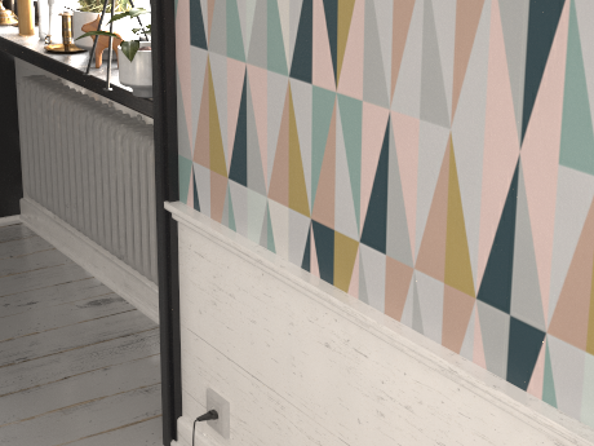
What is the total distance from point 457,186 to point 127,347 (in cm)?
172

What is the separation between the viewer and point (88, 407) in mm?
2892

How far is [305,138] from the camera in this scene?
2043 mm

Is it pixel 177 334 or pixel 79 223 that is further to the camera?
pixel 79 223

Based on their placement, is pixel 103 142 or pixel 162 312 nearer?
pixel 162 312

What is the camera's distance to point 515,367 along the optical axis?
1.66 metres

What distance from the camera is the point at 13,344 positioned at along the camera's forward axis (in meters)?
3.25

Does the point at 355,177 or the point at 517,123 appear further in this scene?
the point at 355,177

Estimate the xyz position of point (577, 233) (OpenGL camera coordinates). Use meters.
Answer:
(0.38, -0.01, -1.51)

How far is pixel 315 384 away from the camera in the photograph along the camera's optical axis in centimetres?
215

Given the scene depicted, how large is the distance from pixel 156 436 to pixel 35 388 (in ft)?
1.36

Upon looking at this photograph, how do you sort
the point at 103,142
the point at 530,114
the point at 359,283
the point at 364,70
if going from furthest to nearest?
the point at 103,142
the point at 359,283
the point at 364,70
the point at 530,114

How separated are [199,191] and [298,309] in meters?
0.41

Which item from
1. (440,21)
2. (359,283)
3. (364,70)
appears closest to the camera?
(440,21)

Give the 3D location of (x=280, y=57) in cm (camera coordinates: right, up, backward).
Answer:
(-3, 30, -207)

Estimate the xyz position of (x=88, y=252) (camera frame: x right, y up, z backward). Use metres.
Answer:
(-0.67, -0.09, -3.77)

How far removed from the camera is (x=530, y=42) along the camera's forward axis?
4.99 ft

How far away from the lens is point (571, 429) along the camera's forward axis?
5.07ft

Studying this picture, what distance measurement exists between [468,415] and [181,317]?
979mm

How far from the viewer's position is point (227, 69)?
2238mm

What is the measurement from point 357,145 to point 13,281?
6.76ft

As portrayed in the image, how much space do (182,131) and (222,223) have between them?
9.1 inches

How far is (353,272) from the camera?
1986 millimetres
